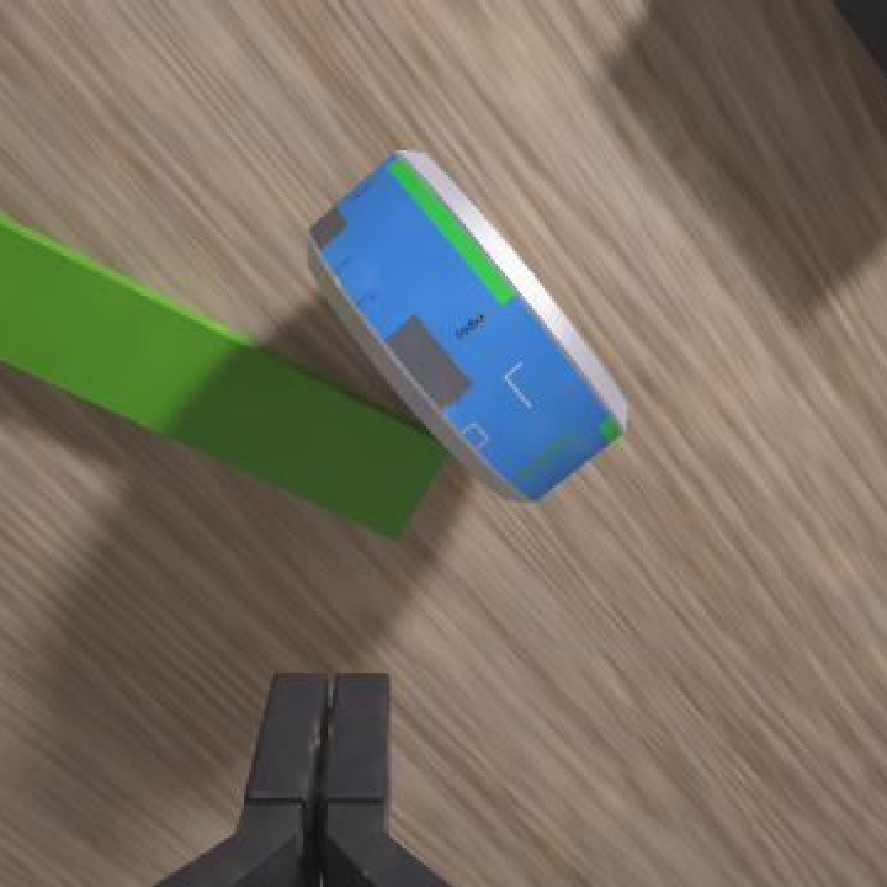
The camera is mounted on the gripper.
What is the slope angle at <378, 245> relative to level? 50°
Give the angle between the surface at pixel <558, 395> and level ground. 16°
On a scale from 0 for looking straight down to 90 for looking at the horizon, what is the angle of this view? 21°
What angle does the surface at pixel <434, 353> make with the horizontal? 15°
